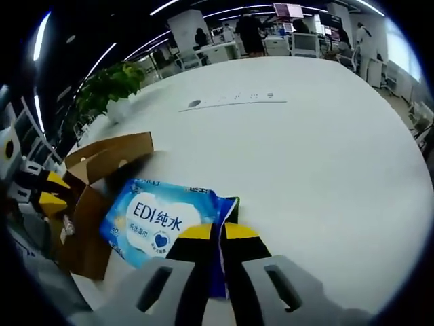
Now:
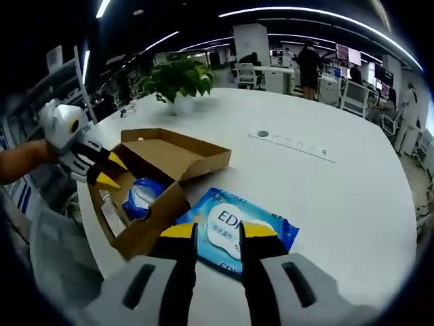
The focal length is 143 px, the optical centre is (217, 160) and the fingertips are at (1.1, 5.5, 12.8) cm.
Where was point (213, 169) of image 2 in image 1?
[130, 159]
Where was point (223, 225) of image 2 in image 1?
[138, 221]
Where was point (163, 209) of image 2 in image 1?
[86, 218]
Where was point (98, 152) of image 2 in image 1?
[37, 175]
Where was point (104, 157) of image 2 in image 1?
[43, 179]
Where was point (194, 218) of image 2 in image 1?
[114, 220]
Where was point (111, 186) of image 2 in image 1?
[56, 204]
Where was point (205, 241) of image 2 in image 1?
[126, 244]
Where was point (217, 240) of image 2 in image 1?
[135, 240]
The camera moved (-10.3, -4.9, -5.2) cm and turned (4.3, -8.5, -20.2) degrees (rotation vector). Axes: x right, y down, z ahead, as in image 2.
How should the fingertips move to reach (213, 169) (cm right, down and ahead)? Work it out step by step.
Match in image 1: (130, 159)
Lens distortion: too large to triangulate
Depth by eye ≈ 28.6 cm
Right of the camera = (x - centre x) * depth / focal length = (213 - 217) * 28.6 / 143 = -0.8 cm
Down from the camera = (y - centre y) * depth / focal length = (169 - 160) * 28.6 / 143 = 1.8 cm
From the fingertips = (right, down, depth) - fingertips = (-0.8, 1.8, 28.6) - (1.1, 5.5, 12.8) = (-1.9, -3.7, 15.8) cm
Between the fingers? no
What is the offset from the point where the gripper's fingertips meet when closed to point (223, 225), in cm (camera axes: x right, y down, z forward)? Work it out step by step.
Match in image 1: (138, 221)
Lens distortion: too large to triangulate
Depth by eye ≈ 20.2 cm
Right of the camera ≈ 0.9 cm
Down from the camera ≈ 9.9 cm
From the fingertips = (right, down, depth) - fingertips = (0.9, 9.9, 20.2) - (1.1, 5.5, 12.8) = (-0.2, 4.4, 7.4) cm
Between the fingers? no
